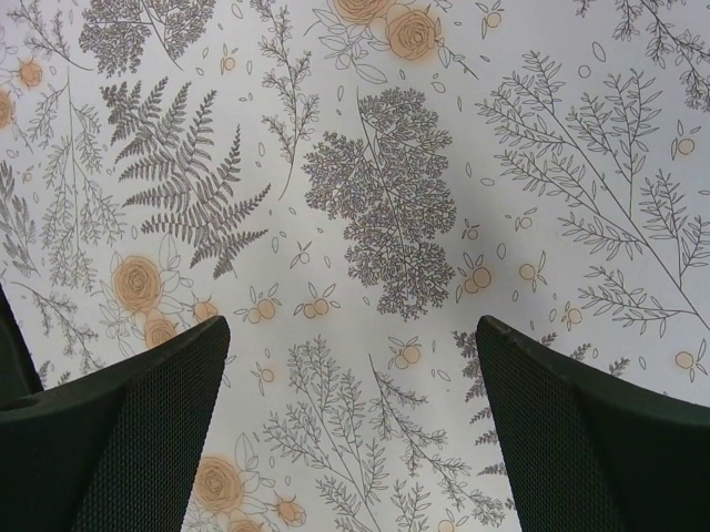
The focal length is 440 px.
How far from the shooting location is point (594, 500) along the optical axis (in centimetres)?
7.6

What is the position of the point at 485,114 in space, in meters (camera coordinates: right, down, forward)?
(0.071, -0.085, 0.236)

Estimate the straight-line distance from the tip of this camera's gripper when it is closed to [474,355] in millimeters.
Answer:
121

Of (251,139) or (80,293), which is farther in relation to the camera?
(80,293)

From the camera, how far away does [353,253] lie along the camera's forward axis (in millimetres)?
259

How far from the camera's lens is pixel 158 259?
29.4cm

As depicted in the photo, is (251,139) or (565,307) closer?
(565,307)

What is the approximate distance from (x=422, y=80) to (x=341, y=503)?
25.8 centimetres

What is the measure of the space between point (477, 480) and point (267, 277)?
17.3 centimetres

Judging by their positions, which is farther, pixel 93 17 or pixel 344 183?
pixel 93 17

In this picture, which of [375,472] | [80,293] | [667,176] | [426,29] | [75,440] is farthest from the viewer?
[80,293]

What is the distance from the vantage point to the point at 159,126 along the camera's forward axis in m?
0.287

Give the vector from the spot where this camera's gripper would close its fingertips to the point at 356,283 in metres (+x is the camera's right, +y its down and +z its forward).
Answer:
(0.002, -0.012, 0.111)

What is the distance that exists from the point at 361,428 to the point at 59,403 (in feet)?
0.693

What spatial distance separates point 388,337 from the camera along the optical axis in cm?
25.7

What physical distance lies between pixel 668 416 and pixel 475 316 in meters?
0.178

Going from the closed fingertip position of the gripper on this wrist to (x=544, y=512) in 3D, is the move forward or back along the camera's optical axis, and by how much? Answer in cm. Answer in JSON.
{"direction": "back", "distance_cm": 5.2}

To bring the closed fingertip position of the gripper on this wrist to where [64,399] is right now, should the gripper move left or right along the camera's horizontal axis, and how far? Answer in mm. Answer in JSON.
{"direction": "left", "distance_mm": 51}

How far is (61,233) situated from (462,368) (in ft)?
0.963

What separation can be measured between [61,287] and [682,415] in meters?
0.365

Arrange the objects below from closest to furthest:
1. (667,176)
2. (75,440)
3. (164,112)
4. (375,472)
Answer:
(75,440), (667,176), (375,472), (164,112)

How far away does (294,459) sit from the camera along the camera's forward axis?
0.277m

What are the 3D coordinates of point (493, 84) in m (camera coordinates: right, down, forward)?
(0.074, -0.101, 0.234)

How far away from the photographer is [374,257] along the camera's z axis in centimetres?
25.6

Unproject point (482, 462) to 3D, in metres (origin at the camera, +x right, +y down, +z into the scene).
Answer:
(0.072, 0.110, 0.248)

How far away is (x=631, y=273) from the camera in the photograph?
223mm

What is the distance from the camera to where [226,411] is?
0.287 m
